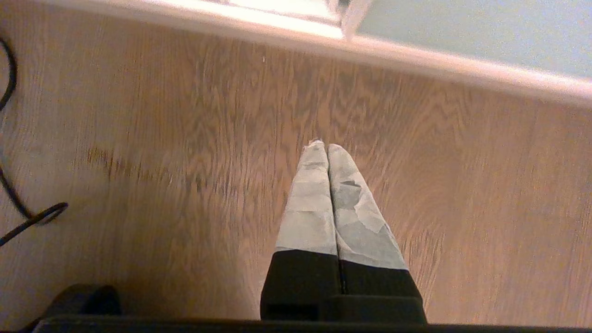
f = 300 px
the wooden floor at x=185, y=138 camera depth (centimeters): 57
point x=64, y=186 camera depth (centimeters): 56
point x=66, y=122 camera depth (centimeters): 55
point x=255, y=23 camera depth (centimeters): 49
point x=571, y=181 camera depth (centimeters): 62
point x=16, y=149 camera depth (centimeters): 55
